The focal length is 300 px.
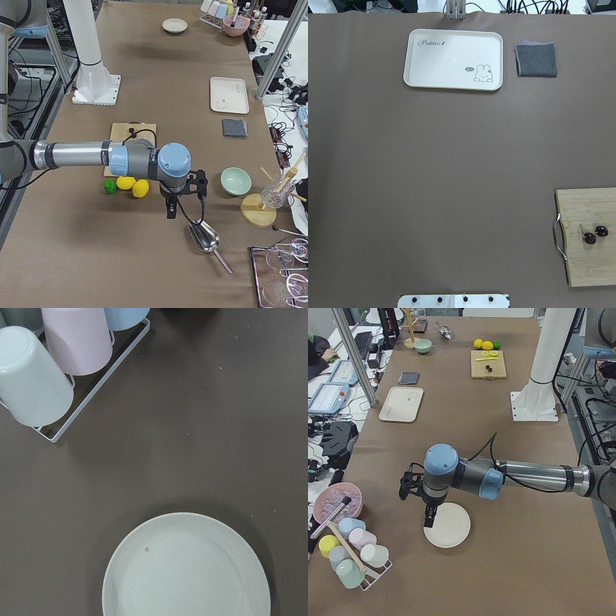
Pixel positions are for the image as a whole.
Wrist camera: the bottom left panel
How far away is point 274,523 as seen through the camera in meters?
0.402

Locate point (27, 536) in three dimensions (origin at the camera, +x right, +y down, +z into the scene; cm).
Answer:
(-16.8, 10.0, 38.9)

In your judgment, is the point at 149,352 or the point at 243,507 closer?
the point at 243,507

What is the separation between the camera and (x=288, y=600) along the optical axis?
0.384m

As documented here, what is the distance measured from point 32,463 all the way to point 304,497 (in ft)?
1.222

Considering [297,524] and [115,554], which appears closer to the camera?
[115,554]

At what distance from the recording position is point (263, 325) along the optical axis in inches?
18.05

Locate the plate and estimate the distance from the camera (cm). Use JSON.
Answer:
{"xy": [187, 568], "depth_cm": 38.5}

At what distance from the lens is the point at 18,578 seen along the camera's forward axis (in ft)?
1.240

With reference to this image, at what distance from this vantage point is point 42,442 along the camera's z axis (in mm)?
415

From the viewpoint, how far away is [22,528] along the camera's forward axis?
0.391 m

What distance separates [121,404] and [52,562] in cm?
23.8

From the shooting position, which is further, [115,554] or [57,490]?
[57,490]

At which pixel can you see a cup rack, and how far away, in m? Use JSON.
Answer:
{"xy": [54, 438], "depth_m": 0.405}

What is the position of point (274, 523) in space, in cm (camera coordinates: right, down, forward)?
(15.7, 8.1, 40.2)

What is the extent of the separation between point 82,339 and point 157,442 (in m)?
0.170

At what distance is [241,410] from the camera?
43.1 cm

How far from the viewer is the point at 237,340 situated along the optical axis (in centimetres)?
45.3

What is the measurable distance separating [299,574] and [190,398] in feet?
0.893
